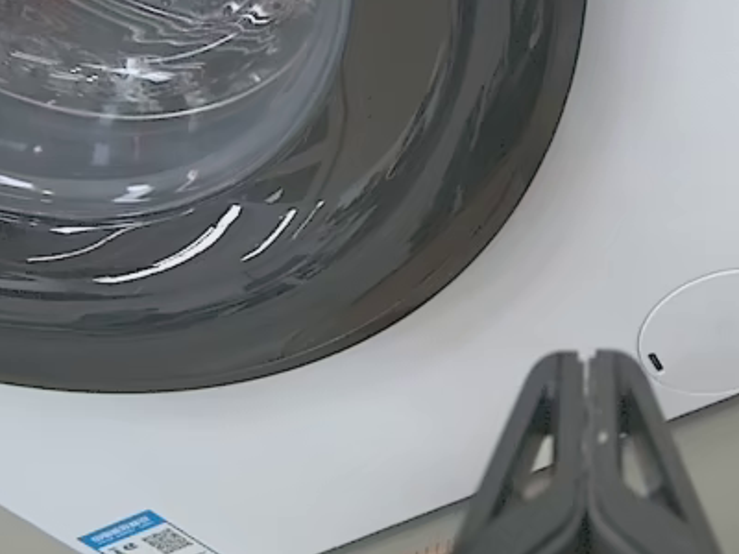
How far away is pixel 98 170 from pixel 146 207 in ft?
0.099

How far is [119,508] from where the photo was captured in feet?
2.157

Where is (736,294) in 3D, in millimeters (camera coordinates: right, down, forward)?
(215, 10, 513)

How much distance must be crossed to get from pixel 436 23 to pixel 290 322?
0.594 ft

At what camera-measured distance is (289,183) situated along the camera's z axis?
452mm

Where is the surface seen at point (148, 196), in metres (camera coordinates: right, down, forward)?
(-0.105, -0.039, 0.486)

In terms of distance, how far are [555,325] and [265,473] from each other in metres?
0.224

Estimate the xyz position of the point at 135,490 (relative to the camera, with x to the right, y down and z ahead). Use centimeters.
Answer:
(-14.9, 14.1, 64.6)

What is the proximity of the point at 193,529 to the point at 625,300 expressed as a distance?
345mm

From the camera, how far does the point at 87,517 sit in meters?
0.666

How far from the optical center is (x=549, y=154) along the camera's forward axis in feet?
1.522

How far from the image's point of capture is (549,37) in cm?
40.6

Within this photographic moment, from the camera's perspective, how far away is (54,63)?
0.479m

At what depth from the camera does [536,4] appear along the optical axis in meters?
0.394

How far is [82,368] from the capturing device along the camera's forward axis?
532mm

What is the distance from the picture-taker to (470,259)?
1.604ft

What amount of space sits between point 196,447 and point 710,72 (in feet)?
1.285

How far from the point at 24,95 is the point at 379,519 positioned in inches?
14.11
